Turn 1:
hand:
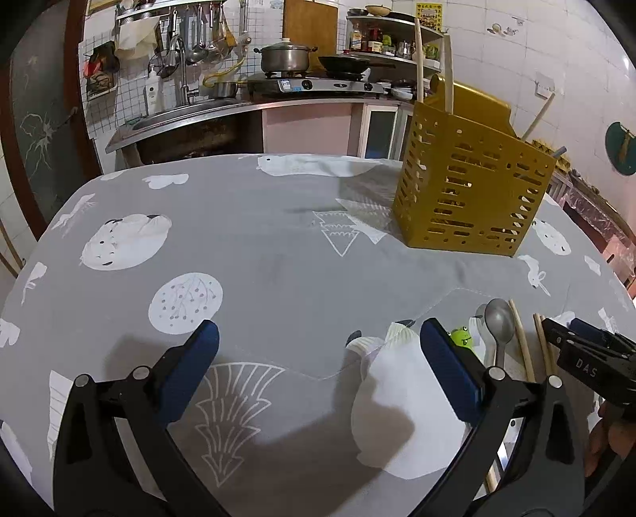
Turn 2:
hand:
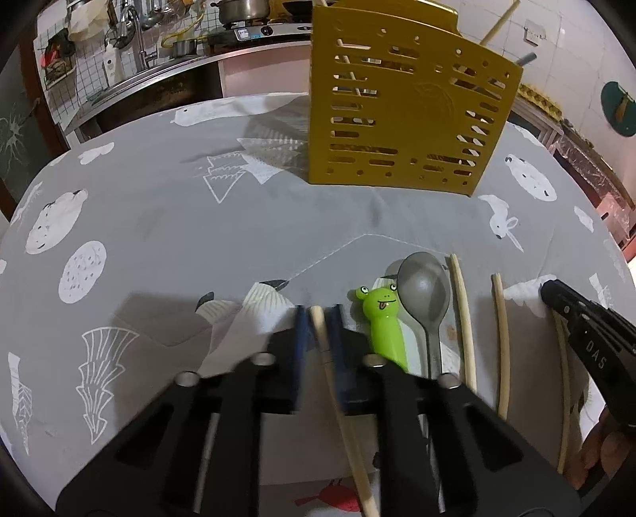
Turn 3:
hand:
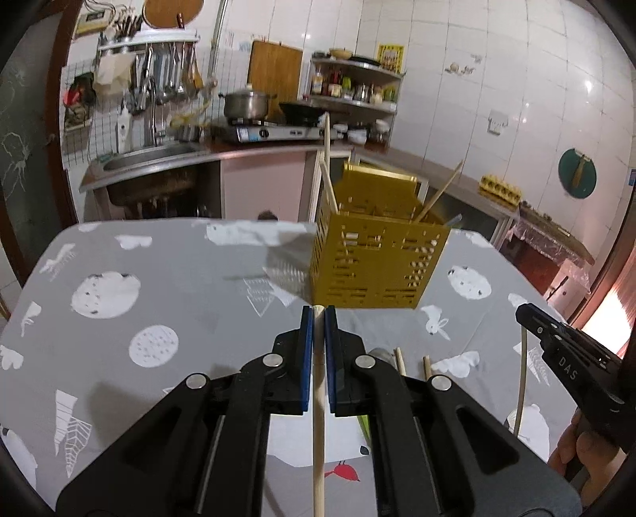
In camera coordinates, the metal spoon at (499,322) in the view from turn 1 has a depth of 15.3 cm.
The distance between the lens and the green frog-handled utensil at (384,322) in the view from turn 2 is 11.2 cm.
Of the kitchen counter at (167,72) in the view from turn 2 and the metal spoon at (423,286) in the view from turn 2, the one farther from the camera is the kitchen counter.
